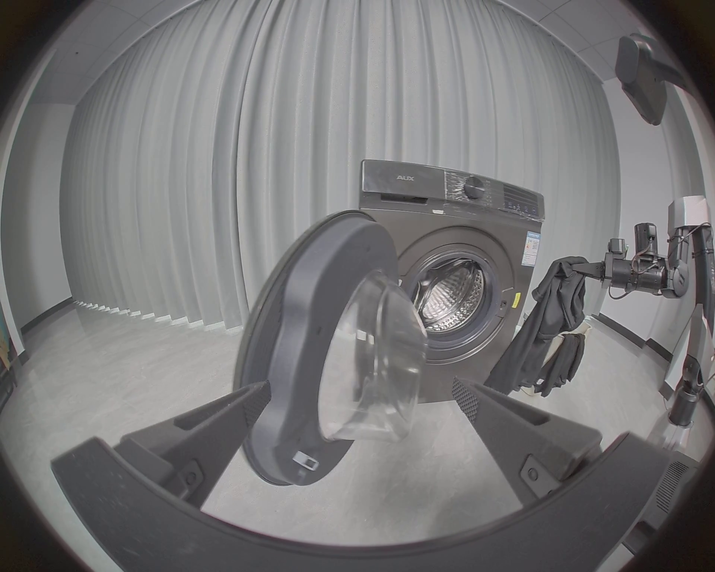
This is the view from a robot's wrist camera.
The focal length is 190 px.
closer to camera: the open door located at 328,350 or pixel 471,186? The closer one is the open door located at 328,350.
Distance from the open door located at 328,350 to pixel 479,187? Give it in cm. That's roughly 52.9 centimetres.
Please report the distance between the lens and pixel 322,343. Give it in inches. Its depth is about 7.0 inches.
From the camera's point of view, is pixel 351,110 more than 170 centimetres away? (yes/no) No
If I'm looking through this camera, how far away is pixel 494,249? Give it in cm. I'd estimate 49.6 centimetres.
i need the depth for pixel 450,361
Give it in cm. 61.5 centimetres or so.
